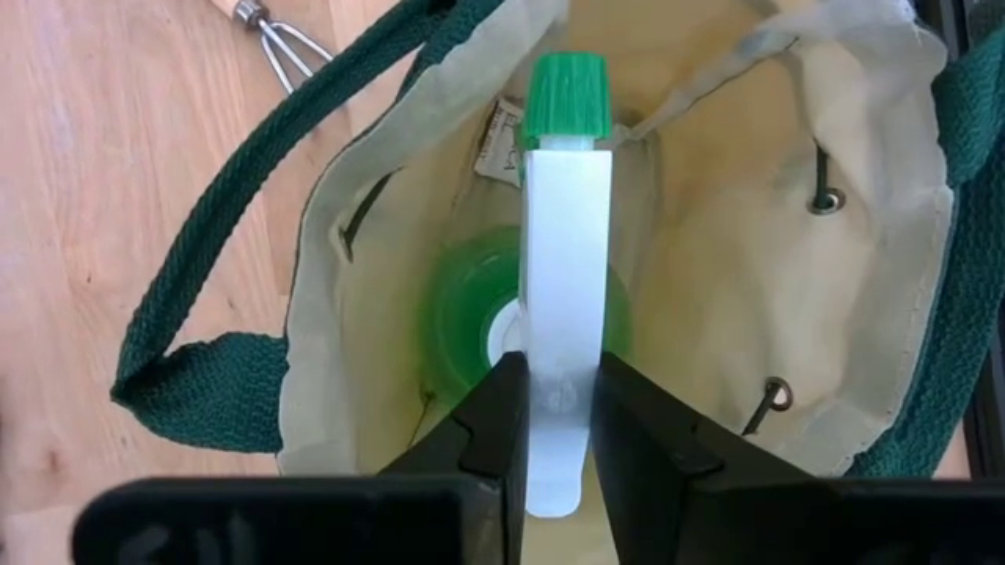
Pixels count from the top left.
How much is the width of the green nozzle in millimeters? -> 14 millimetres
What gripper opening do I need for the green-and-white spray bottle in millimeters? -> 15 millimetres
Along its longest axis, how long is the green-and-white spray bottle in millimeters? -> 88 millimetres
